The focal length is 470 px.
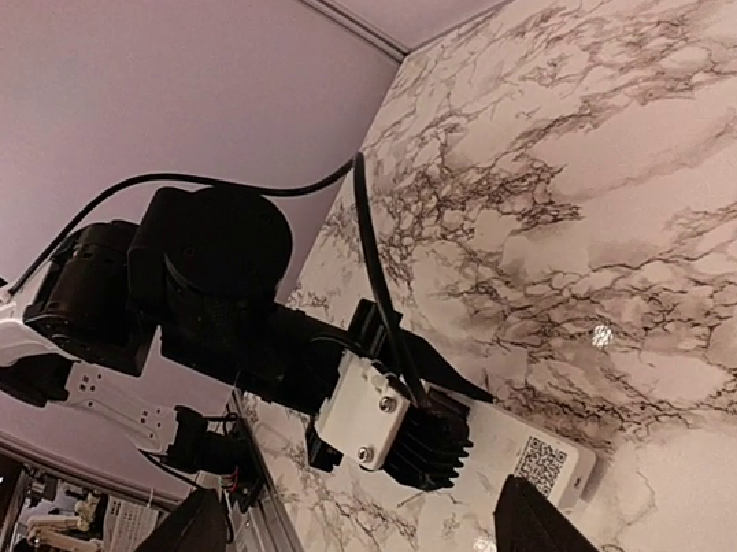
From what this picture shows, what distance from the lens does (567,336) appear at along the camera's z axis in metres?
0.287

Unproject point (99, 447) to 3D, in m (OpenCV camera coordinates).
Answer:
(-0.517, 0.333, 0.769)

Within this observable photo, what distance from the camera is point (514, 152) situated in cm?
41.8

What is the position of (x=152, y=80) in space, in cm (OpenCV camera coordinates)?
(-37.7, -34.4, 72.1)

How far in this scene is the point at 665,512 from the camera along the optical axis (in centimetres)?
18.0

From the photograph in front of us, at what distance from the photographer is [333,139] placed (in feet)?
2.815

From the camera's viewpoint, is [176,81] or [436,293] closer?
[436,293]

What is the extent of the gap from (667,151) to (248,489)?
60.9 cm

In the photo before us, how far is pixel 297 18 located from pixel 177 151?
346mm

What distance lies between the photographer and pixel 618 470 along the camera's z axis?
0.704 ft

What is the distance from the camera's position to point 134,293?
0.679ft

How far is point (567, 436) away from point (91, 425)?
841 mm

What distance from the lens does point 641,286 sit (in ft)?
0.820

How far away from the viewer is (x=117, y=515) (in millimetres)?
979

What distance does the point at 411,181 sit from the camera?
582 mm

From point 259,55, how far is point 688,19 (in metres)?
0.718

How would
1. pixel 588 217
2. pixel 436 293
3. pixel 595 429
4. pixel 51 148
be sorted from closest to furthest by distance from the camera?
pixel 595 429 → pixel 588 217 → pixel 436 293 → pixel 51 148

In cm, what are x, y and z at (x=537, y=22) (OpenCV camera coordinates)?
(19.6, -28.9, 46.5)

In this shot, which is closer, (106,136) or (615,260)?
(615,260)

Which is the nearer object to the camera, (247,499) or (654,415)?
(654,415)

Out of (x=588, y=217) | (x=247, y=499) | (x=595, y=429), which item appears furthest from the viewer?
(x=247, y=499)

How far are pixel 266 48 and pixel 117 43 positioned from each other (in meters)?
0.278

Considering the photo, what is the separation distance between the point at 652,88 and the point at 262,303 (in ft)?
1.032
